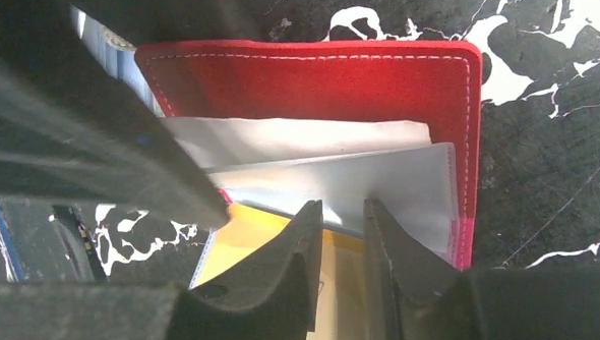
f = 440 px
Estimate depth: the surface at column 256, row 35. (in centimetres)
Around 13.6 centimetres.
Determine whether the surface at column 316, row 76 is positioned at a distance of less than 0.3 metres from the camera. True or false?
True.
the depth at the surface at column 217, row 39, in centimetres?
Maybe 13.2 centimetres.
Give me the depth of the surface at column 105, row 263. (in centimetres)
27.2 centimetres, roughly.
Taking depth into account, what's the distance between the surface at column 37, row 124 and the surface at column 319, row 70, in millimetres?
approx 66 millimetres
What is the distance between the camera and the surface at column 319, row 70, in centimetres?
Maybe 11.7 centimetres.
